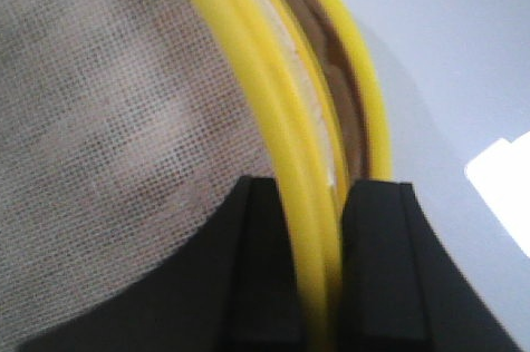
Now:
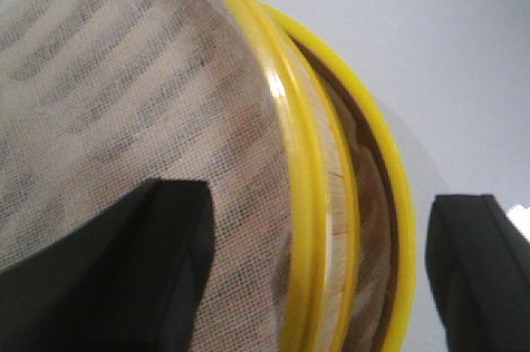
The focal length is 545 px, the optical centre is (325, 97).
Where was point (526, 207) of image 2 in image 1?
[510, 141]
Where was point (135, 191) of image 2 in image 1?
on the gripper
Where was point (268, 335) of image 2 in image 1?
hidden
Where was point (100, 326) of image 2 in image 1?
on the gripper
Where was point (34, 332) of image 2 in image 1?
on the gripper
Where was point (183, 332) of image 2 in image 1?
on the gripper
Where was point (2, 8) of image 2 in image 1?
out of view
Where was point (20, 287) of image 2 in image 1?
on the gripper
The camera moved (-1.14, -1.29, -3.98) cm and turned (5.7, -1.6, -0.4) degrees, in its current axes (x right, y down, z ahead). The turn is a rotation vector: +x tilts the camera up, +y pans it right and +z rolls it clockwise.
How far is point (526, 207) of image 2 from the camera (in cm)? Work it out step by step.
Match in image 1: (510, 141)
Lens distortion: small
Without the rotation = (510, 141) rotated by (-5.7, 1.6, 0.4) degrees = (529, 198)
Disparity in y = 198 - 207 = -9 px, too small to triangulate
Estimated depth: about 27.7 cm
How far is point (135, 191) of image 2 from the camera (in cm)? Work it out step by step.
Match in image 1: it moves with the camera, so can't triangulate
Estimated depth: about 10.0 cm
